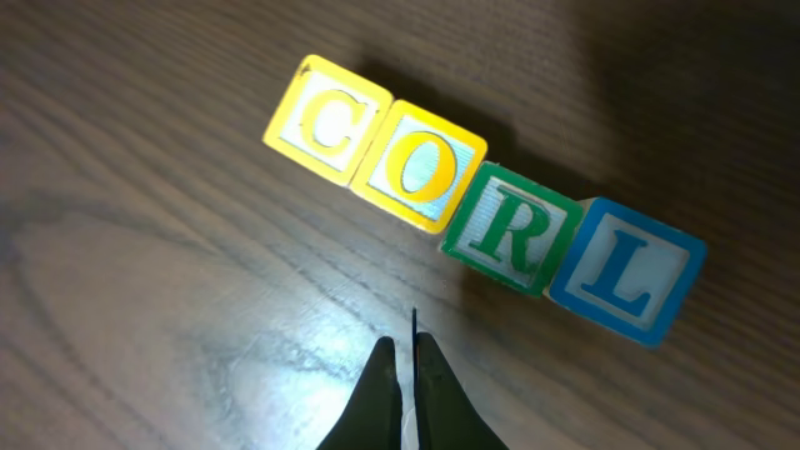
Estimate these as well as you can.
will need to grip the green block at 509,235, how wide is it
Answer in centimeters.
2.9
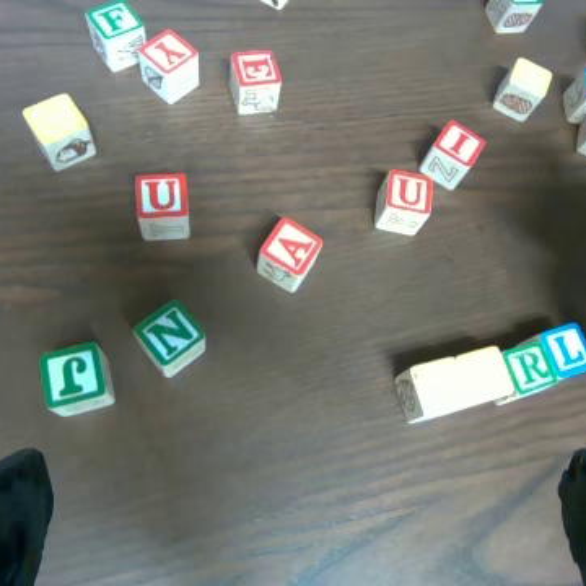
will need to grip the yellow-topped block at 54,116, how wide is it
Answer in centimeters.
3.1
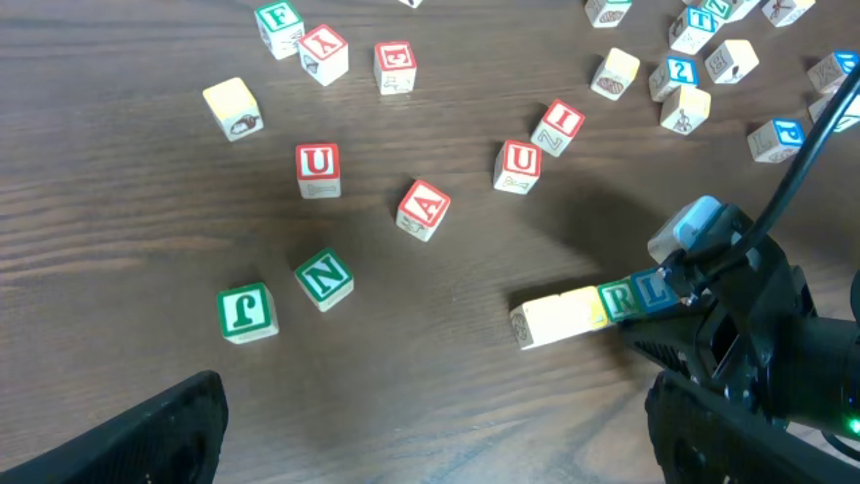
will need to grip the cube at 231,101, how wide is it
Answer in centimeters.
3.0
